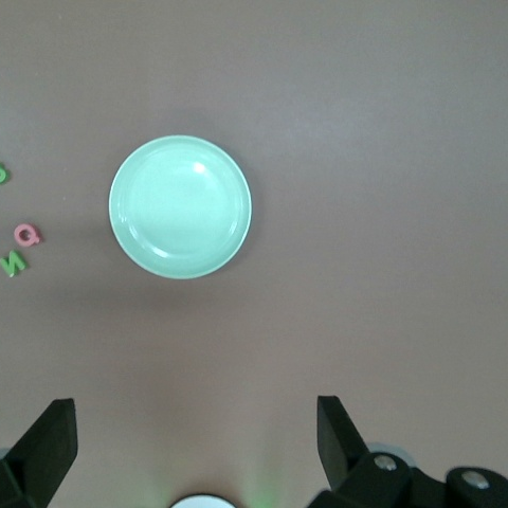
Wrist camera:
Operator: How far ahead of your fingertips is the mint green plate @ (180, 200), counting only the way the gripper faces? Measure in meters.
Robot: 0.438
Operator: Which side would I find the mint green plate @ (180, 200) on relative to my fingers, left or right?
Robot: left
